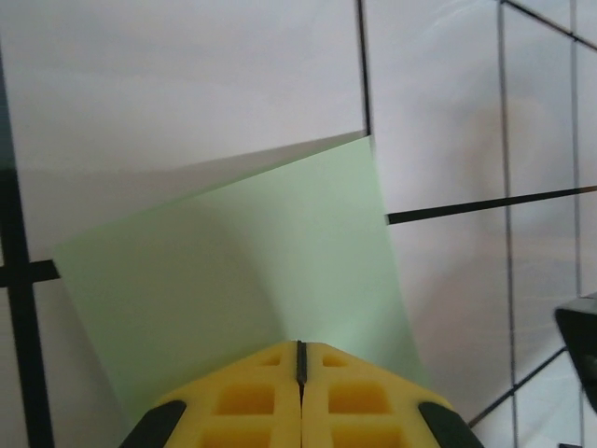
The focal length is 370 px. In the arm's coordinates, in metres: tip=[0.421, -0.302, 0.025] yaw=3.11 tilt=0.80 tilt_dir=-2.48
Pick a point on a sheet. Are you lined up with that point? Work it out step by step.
Sheet: pixel (243, 262)
Where the gripper would land if lowered straight down: (273, 348)
Gap right in the picture ~ -0.010 m
Gap up in the picture ~ 0.025 m
Picture right, in the arm's axes = (cos(yaw), sin(yaw)) = (cos(3.11), sin(3.11)) = (-1.000, 0.032)
Picture up, in the arm's axes = (-sin(yaw), cos(yaw)) = (-0.032, -1.000)
Move = gap right * picture right + gap up * picture up = -0.010 * (-1.000, 0.032) + 0.025 * (-0.032, -1.000) = (0.009, -0.025) m
Goal = tip + move = (0.421, -0.302) + (0.009, -0.025) = (0.430, -0.327) m
Distance to move = sqrt(0.009**2 + (-0.025)**2) = 0.027 m
Lined up (within 0.02 m)? 0.027 >= 0.02, so no
